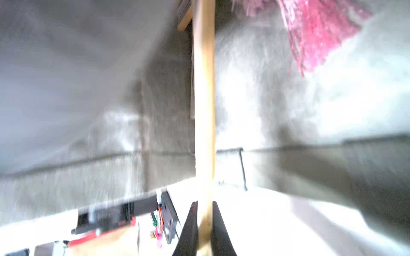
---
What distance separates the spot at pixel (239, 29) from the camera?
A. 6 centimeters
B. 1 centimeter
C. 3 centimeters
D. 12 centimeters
D

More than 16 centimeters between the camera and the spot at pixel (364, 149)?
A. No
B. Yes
A

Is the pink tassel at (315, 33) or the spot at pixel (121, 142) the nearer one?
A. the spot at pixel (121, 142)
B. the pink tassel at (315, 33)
B

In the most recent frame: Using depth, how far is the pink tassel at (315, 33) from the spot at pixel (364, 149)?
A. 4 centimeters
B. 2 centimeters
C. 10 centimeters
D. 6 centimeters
D

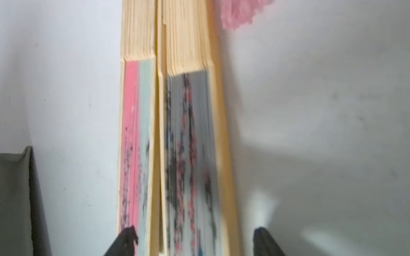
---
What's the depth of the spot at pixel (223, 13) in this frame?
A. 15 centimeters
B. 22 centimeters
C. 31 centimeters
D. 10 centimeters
D

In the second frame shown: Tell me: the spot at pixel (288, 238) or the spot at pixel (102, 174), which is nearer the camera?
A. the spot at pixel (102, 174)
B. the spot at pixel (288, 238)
B

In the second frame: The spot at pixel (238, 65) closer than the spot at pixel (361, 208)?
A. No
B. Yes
A

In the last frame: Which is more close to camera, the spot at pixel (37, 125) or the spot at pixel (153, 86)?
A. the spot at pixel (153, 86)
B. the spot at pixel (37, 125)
A

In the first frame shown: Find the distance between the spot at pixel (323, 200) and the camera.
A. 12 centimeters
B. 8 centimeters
B

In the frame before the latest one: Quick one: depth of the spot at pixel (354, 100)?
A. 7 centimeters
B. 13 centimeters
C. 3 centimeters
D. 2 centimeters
A

